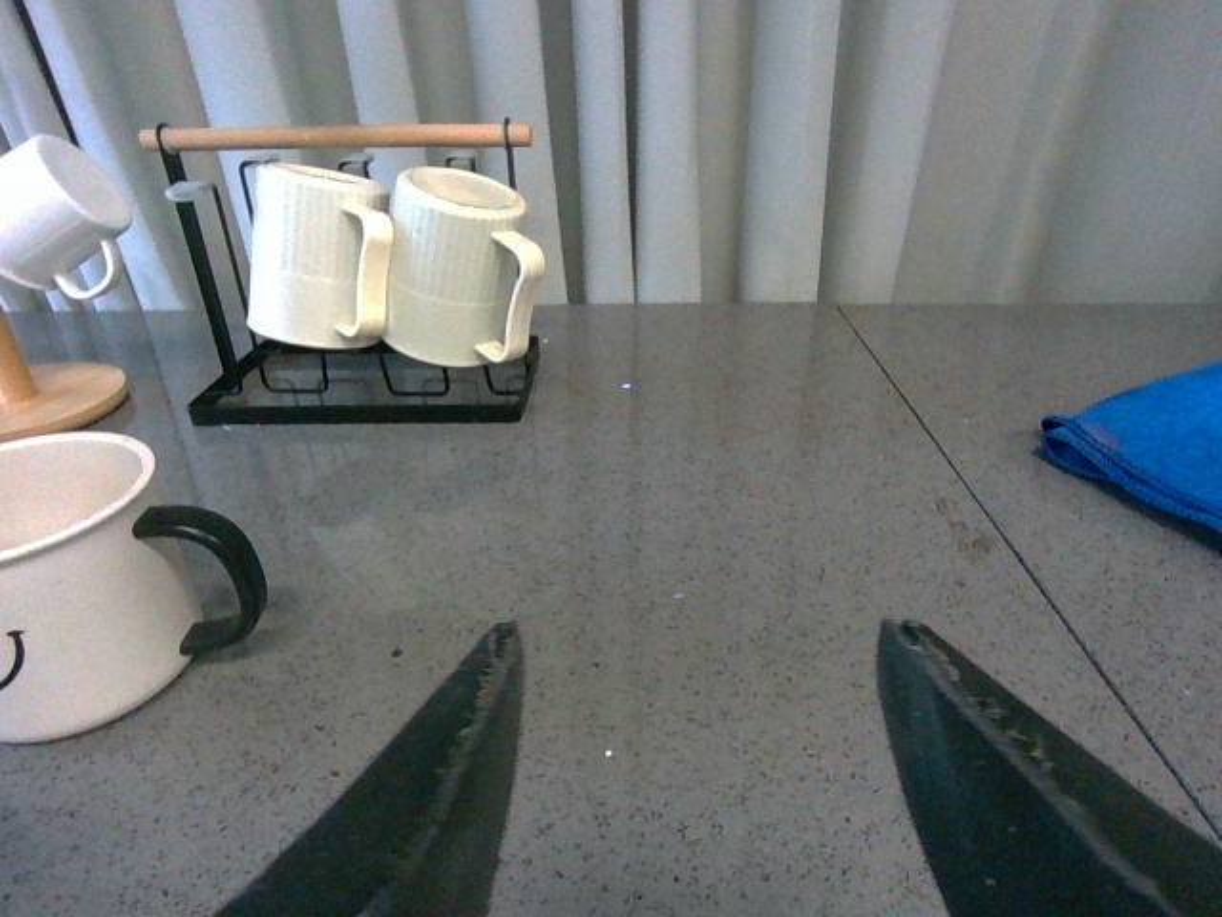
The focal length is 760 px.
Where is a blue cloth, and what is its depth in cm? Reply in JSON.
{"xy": [1152, 440], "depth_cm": 43.0}
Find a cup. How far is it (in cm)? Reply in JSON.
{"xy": [104, 621], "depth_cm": 26.9}
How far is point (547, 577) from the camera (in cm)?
36.9
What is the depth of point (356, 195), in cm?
43.9
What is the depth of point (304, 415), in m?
0.52
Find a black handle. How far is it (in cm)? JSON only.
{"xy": [193, 524], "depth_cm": 27.7}
